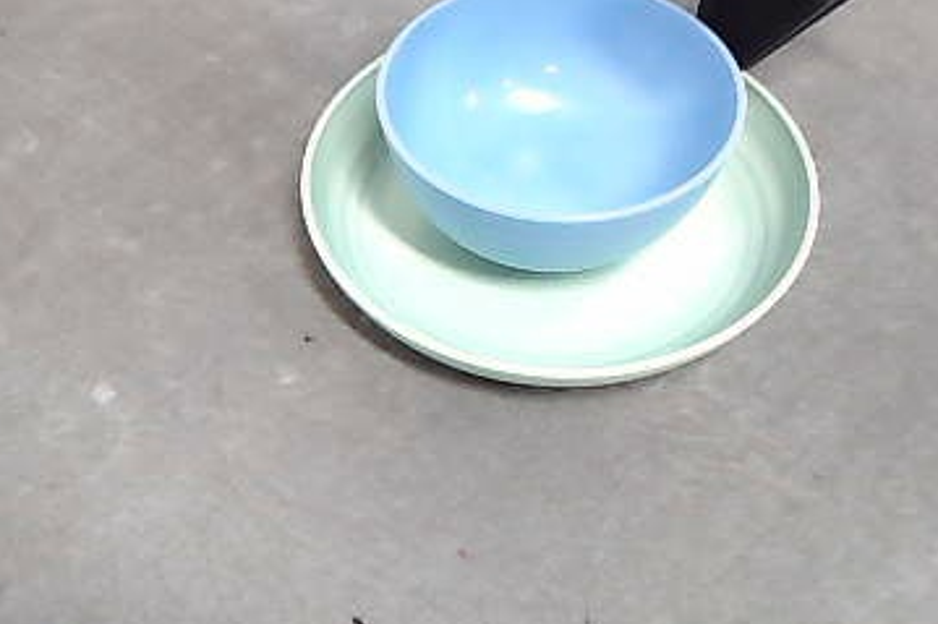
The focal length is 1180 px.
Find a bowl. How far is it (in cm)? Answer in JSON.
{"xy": [563, 113], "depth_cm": 49.5}
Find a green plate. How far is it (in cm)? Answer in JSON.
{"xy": [644, 317], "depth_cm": 44.2}
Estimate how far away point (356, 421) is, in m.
0.431
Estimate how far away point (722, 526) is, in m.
0.403
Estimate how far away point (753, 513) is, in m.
0.406
